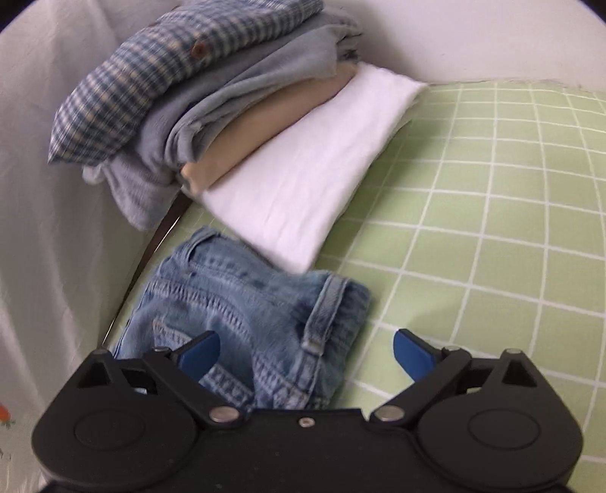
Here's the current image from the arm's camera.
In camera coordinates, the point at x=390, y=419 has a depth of 53 mm.
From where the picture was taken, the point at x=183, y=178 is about 221 mm away.
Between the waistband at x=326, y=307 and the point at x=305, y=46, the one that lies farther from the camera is the point at x=305, y=46.
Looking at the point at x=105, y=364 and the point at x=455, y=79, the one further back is the point at x=455, y=79.
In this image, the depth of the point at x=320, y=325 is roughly 135 mm.
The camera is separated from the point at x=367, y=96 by 209 mm.
